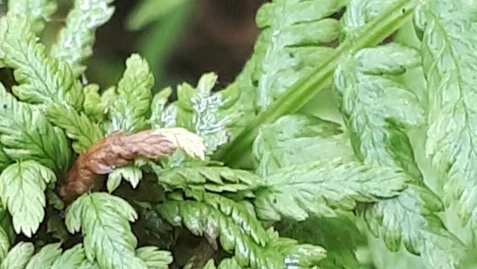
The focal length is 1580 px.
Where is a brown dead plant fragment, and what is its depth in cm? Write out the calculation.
Position in the image: (125, 155)
Edges: (59, 186), (192, 132)
Apparent size = sqrt((192 - 59)^2 + (186 - 132)^2) = 144 px
Real size ≈ 1.5 cm
Depth = focal length * real size / apparent size = 1580 * 1.5 / 144 = 16.5 cm
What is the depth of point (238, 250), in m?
0.16
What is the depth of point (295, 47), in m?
0.18
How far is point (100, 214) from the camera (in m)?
0.16
